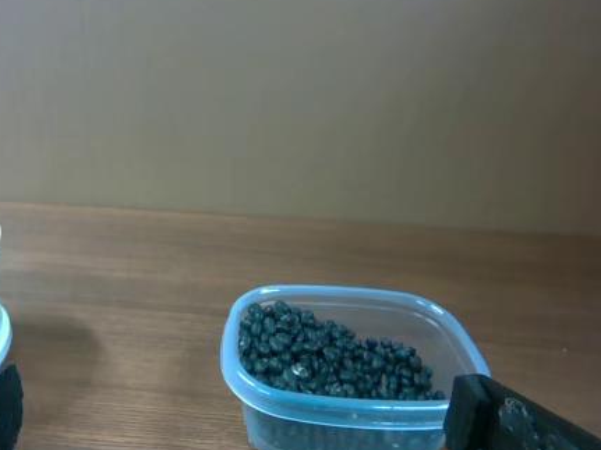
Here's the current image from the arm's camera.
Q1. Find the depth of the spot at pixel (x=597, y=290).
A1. 552 mm.

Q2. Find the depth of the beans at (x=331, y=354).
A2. 305 mm.

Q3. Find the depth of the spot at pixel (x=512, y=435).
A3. 82 mm.

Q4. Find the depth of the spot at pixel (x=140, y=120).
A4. 570 mm.

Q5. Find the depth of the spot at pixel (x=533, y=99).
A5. 608 mm.

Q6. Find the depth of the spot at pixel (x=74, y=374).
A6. 328 mm.

